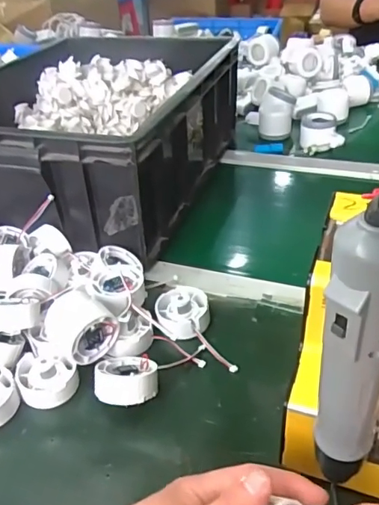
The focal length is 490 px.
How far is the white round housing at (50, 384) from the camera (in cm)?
45.5
